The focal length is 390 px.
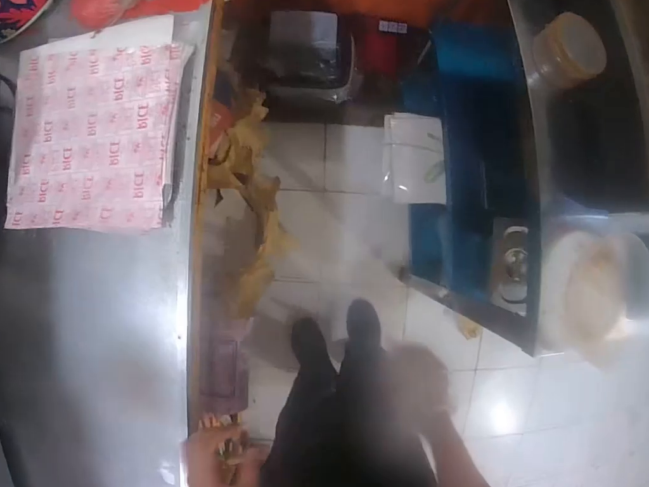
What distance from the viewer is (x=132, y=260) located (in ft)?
1.493

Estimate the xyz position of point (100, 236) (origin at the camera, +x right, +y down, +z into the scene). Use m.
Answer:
(-0.291, -0.009, 0.448)

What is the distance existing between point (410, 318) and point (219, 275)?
0.662 m

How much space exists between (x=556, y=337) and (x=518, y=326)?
6.0 cm

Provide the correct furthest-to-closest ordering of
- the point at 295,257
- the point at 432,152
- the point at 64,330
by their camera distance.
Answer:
the point at 295,257, the point at 432,152, the point at 64,330

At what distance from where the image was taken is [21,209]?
44.5 cm

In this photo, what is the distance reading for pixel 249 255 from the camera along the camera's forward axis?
102.9 cm

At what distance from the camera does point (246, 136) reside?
101.0 centimetres

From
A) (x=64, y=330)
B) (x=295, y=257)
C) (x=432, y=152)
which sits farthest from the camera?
(x=295, y=257)

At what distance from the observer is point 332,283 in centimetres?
127.5

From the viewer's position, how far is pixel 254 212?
1.028 meters

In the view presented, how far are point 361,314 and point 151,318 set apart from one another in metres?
0.877

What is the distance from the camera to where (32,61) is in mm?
432

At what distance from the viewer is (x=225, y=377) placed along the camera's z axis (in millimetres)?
880

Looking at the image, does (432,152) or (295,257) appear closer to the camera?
(432,152)

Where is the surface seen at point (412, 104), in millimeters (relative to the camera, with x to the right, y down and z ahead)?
(287, -434, 1151)

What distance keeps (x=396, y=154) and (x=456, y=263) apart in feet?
1.568

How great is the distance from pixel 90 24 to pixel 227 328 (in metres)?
0.720

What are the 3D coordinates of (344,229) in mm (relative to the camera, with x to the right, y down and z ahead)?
(66, -47, 1275)

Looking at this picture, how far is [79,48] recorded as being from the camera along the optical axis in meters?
0.438

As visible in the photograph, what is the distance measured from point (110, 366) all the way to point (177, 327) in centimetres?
13.3
